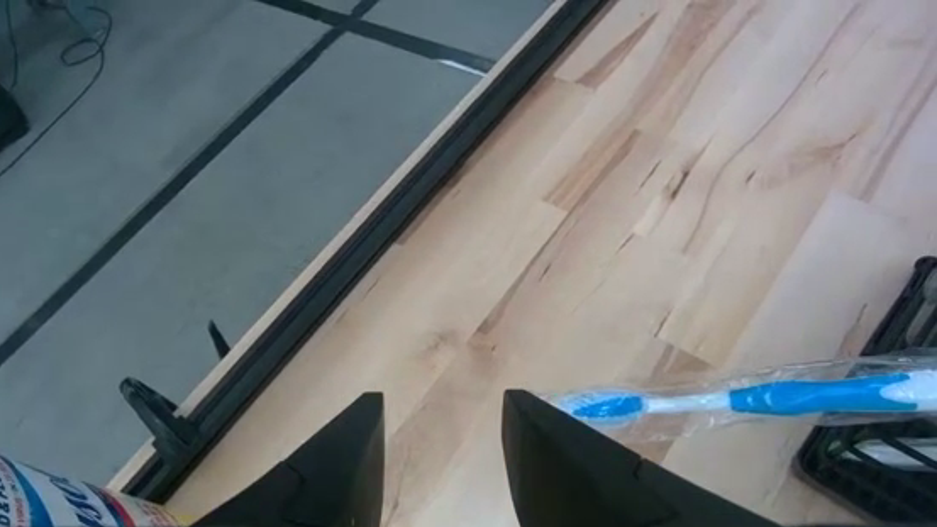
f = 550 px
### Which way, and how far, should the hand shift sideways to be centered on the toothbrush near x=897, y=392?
Right: 160 millimeters.

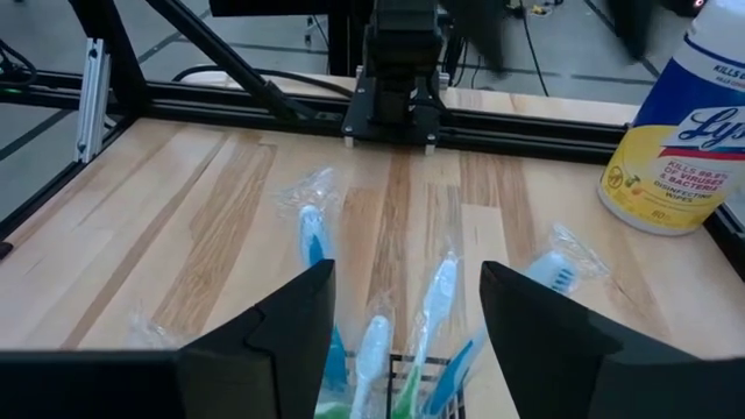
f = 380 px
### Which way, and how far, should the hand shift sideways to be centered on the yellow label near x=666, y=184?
Right: 278 millimeters.

